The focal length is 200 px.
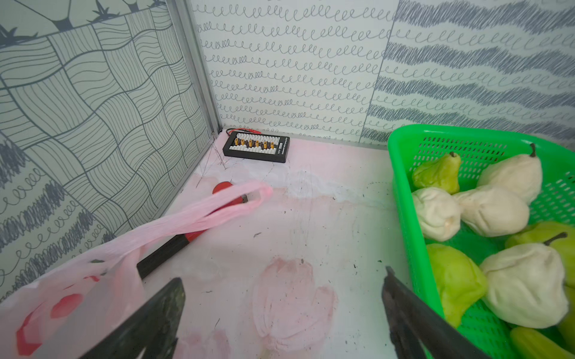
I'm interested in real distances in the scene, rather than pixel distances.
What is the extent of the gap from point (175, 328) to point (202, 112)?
1.684 feet

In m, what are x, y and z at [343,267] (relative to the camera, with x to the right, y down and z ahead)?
(0.088, 0.127, 0.294)

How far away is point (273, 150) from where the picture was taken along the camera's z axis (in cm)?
44.2

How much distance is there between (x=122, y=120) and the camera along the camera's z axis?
1.056ft

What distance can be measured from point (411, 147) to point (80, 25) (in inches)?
20.09

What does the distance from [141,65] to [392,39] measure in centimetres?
43.6

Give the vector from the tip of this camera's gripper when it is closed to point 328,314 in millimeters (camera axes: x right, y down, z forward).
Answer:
(58, 117, 162)

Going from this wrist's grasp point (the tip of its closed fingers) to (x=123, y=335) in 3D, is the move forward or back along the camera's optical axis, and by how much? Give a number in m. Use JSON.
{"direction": "back", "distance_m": 0.031}

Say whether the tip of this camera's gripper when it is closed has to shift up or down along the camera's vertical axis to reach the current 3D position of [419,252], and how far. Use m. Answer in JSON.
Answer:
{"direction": "down", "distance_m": 0.026}

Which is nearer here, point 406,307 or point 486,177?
point 406,307

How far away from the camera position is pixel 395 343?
0.284 ft

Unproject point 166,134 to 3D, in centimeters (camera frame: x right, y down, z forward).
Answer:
(-24.2, -7.7, 41.6)

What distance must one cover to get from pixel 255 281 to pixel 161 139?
1.033 feet

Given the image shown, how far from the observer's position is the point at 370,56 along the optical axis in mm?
380

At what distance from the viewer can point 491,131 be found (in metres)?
0.333

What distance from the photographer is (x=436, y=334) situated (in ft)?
0.209

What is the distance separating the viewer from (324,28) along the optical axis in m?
0.368

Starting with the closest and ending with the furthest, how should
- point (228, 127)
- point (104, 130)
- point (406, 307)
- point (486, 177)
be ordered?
point (406, 307)
point (104, 130)
point (486, 177)
point (228, 127)

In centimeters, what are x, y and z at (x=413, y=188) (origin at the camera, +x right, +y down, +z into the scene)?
(23.9, 2.3, 37.2)

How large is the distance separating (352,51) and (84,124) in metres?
0.441

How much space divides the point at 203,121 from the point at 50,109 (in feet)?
1.027

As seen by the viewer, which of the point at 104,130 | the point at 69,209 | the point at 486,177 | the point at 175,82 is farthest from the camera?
the point at 175,82

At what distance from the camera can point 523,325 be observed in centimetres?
21.6

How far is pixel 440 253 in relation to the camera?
0.785 feet

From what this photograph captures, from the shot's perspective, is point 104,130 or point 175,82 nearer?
point 104,130

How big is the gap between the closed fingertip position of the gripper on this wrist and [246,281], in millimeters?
216

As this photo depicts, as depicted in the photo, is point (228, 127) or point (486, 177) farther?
point (228, 127)
